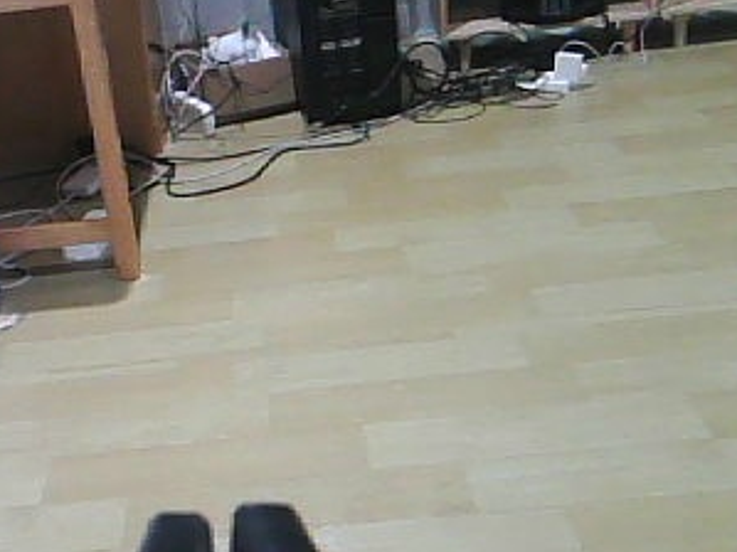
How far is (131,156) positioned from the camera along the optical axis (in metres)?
3.000

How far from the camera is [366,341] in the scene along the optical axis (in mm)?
2092

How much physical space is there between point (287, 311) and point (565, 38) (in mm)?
1612

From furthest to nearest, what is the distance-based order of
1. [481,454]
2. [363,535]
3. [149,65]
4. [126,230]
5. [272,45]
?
1. [272,45]
2. [149,65]
3. [126,230]
4. [481,454]
5. [363,535]

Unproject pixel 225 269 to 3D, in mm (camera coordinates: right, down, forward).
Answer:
(-282, -11, 2398)

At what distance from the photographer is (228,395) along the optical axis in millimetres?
1953

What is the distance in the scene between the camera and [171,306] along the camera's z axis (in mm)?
2271

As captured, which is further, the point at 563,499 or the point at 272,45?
the point at 272,45

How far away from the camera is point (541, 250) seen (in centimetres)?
237.3

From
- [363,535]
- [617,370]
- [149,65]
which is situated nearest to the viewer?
[363,535]

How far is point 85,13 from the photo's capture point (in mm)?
2170

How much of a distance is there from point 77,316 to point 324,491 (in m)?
0.771

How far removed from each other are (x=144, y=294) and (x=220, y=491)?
0.718m

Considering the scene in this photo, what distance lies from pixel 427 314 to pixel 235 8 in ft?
6.012

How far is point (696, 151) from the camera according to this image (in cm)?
278.5

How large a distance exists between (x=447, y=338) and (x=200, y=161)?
1.147 meters

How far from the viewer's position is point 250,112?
3.239 meters

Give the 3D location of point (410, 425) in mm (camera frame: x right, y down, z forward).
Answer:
(61, 223, 1841)

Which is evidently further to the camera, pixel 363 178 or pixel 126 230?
pixel 363 178

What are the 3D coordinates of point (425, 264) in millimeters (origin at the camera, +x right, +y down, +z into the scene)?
(105, -20, 2352)

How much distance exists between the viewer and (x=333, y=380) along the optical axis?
1974 millimetres

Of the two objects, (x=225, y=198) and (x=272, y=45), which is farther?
(x=272, y=45)

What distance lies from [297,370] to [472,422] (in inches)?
12.89
